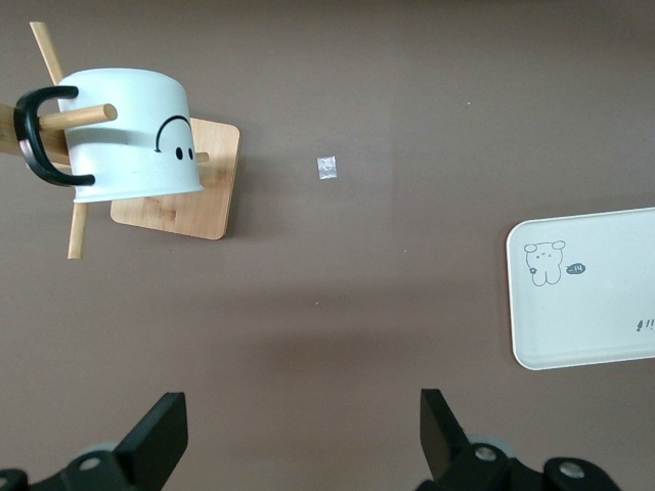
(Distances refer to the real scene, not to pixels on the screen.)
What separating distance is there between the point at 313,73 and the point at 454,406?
0.52 metres

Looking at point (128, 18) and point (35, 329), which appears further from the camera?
point (35, 329)

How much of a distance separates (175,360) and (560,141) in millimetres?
634

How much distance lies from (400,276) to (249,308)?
22.2 cm

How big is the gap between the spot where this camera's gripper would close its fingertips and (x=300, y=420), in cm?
46.5

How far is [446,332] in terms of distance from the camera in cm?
57.7

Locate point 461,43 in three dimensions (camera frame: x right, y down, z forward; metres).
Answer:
(0.179, -0.284, 0.541)

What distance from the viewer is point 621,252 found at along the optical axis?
1.858 feet

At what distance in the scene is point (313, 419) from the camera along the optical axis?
1.925ft

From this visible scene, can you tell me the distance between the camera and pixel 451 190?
0.56 m

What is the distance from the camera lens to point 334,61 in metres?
0.54

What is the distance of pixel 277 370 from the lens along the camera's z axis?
0.58 metres

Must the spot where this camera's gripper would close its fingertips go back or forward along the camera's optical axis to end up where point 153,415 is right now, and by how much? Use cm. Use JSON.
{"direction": "back", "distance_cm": 3.5}

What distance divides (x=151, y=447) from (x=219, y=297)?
0.46 meters

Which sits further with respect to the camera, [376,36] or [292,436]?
[292,436]

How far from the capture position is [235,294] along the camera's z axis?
57.0 centimetres

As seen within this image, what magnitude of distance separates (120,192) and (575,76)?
1.946 feet

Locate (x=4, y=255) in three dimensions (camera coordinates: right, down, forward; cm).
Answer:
(-46.7, 0.7, 56.3)

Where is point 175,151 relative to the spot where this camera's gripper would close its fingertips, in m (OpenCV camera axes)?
(-0.104, -0.134, 0.126)

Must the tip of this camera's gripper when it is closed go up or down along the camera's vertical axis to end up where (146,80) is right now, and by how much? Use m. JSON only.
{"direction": "up", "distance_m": 0.181}

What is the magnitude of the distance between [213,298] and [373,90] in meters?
0.37

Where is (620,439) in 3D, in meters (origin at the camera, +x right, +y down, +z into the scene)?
(0.437, 0.286, 0.593)

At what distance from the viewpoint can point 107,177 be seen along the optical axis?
271 millimetres

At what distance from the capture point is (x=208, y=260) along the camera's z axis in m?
0.56
